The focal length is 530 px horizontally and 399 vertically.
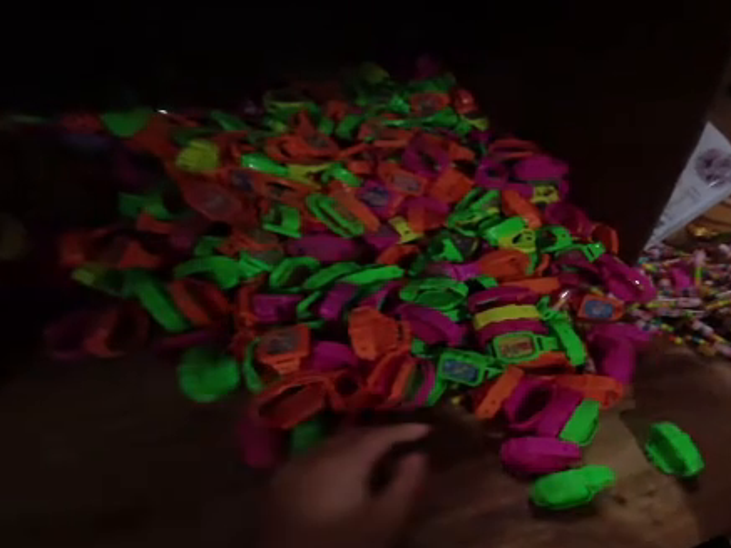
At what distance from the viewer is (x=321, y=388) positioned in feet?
1.340

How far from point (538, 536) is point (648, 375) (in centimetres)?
21.3

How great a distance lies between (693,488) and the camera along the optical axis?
31.6 cm

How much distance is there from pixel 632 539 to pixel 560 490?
6.8cm

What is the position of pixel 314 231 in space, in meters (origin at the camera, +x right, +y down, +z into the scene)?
(-0.043, -0.053, 0.612)

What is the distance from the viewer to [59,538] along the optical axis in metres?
0.377

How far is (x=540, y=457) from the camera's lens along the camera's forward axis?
34.8 cm

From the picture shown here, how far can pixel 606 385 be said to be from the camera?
1.279 ft

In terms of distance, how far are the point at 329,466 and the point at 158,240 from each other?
1.173 ft

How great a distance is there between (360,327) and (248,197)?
0.735 ft

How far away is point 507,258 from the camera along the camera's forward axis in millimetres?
516

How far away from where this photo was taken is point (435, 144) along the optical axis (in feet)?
1.999

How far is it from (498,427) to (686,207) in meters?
0.387

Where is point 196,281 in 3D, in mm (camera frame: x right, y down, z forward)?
(-130, 14, 523)

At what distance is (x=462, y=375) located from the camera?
414mm

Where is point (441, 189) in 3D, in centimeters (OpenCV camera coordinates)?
(8.0, -11.3, 57.7)

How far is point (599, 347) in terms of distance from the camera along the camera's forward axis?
1.473 feet
